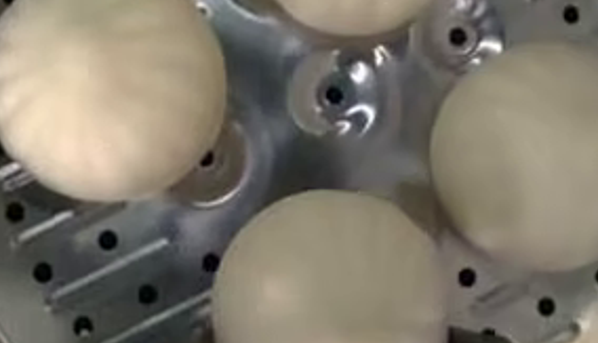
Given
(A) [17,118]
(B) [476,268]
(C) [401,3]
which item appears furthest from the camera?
(B) [476,268]

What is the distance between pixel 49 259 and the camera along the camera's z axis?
0.237 m

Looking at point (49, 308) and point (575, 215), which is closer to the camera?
point (575, 215)

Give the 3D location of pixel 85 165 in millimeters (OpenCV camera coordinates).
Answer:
(-63, -2, 204)

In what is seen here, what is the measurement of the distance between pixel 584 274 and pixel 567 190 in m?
0.055

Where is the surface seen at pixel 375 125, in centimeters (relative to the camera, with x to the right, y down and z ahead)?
(2.8, -1.7, 24.9)

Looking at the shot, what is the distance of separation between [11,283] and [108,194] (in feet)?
0.171

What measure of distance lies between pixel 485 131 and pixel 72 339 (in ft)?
0.507

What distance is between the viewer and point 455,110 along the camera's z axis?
22.9cm

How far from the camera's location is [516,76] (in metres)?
0.218

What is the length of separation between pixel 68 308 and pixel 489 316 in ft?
0.489

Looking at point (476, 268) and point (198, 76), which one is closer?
point (198, 76)

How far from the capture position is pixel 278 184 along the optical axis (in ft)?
0.805

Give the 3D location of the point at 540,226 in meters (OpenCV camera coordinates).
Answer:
(0.076, 0.017, 0.216)

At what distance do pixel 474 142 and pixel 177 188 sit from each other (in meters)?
0.102

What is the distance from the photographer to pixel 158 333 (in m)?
0.239

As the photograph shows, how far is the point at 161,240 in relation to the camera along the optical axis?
241mm

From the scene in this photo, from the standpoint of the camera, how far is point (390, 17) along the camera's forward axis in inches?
9.06

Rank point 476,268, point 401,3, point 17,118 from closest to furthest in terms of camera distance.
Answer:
point 17,118
point 401,3
point 476,268

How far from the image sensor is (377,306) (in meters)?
0.217

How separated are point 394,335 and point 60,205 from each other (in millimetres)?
122

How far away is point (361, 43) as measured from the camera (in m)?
0.248

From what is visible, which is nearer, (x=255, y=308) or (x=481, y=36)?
(x=255, y=308)
